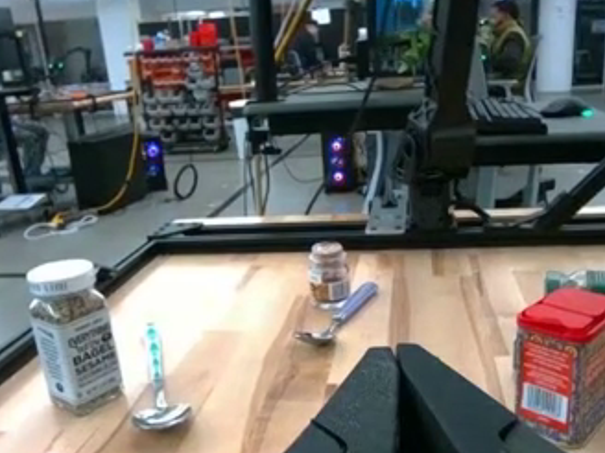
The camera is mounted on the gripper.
1. Tell me the width of the small spice jar at x=67, y=308 in the real world.
A. 1.5 cm B. 2.8 cm C. 5.2 cm
C
2. Please, the length of the small spice jar at x=67, y=308?
A. 8.1 cm B. 11.4 cm
B
3. How far back from the lens is the small spice jar at x=67, y=308?
A. 81.5 cm B. 42.5 cm
B
4. How far away from the viewer does the metal spoon at x=318, y=339 sit?
A. 51.8 cm B. 27.0 cm
A
5. Quick one: depth of the light-blue handle at x=366, y=290?
A. 26.4 cm B. 40.5 cm C. 62.2 cm
C
